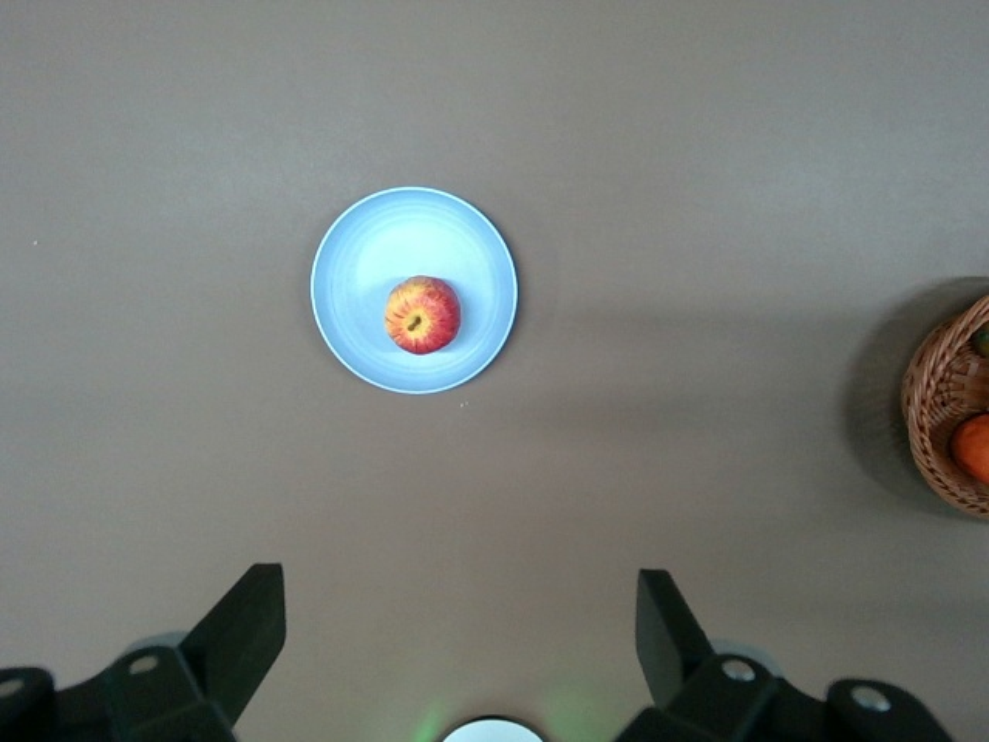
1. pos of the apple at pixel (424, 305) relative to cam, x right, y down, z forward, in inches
(-2.7, -2.6, 21.3)
